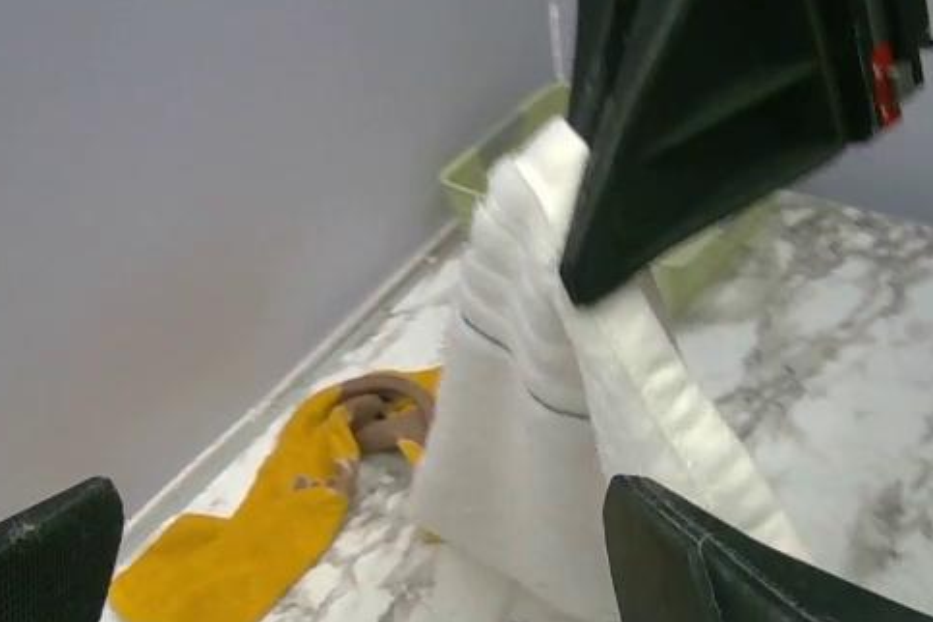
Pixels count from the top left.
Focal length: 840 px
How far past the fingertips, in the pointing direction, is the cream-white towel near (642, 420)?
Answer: 0.045 m
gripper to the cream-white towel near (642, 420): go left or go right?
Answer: right
